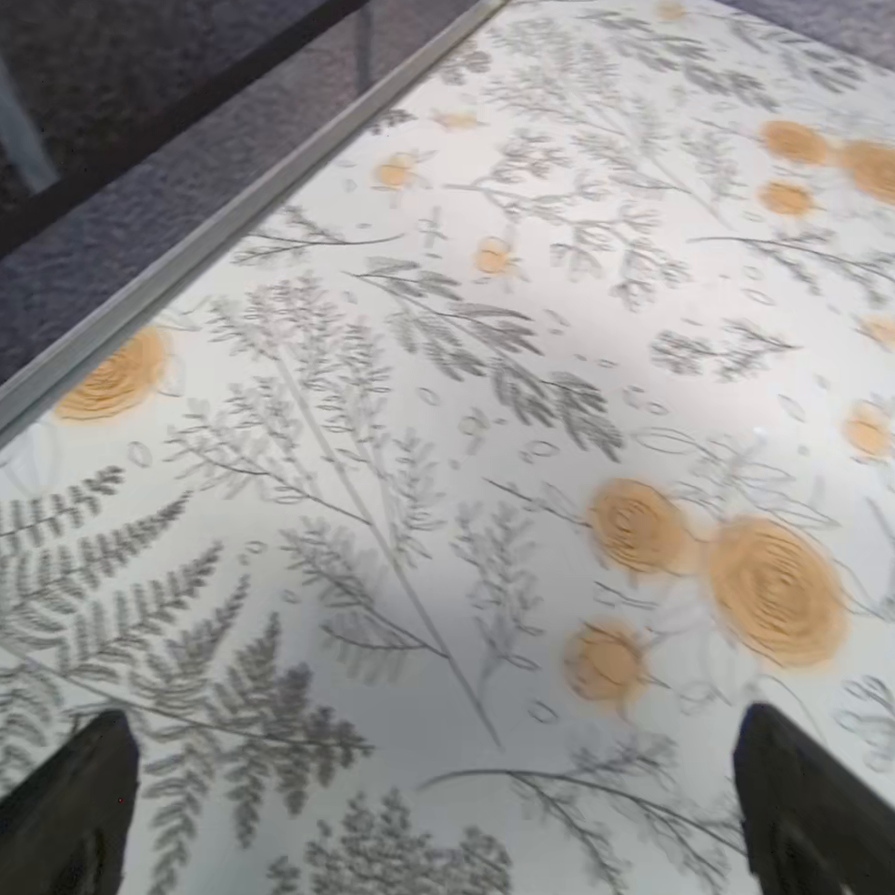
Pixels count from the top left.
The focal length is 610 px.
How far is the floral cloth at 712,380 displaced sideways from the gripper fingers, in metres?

right by 0.098 m

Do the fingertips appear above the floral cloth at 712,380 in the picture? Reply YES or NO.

NO

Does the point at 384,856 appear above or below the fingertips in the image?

below

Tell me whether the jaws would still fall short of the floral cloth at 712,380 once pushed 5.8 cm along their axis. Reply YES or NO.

YES

